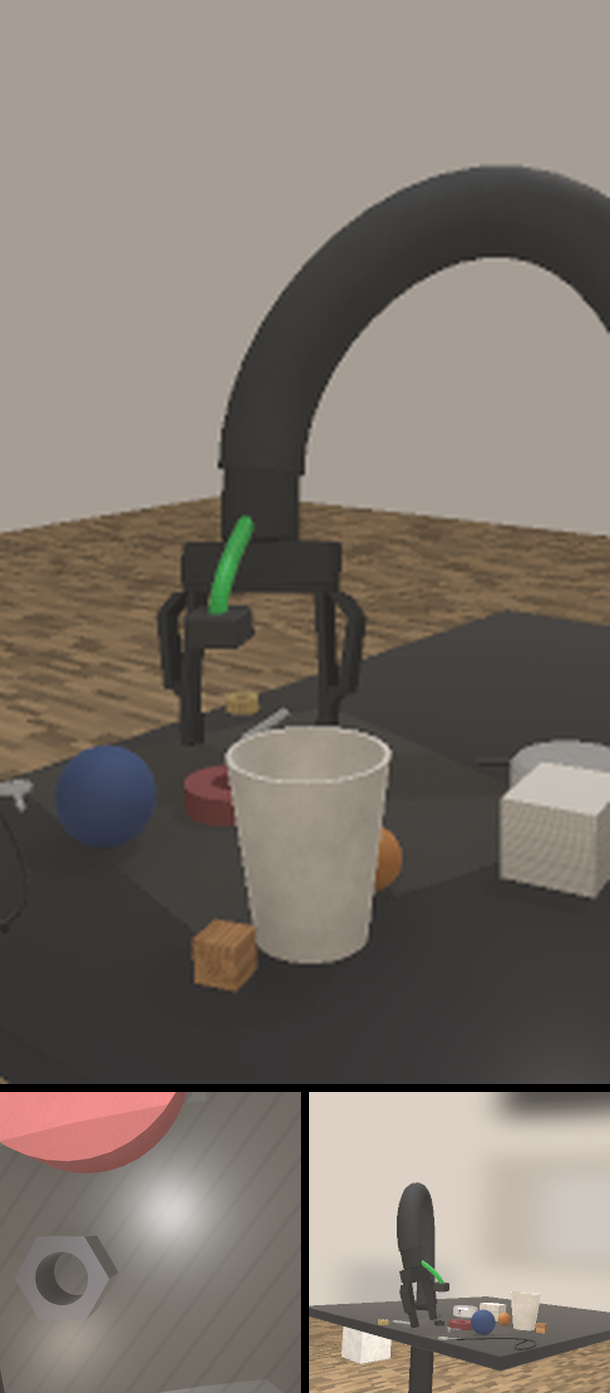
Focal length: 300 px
I'd like to know the distance between the spot at (174,1114) and the nut at (47,1286). (in inches) Tell me briefly.
It comes to 2.7 in.

Check whether the distance from the camera to the spot at (211,1212) is below 2 in.
No

What distance is the spot at (135,1273) from the camera at? (in inches) Tell me briefly.
I'd estimate 4.1 in.

How far would I have to move to get from the spot at (42,1381) to the spot at (72,1343) in a straight line? (in inches) Tell me briefly.
Best guess: 0.7 in.

So how far away from us is the nut at (47,1286) in this picture? (in inches) Tell me briefly.
About 3.9 in from the camera.

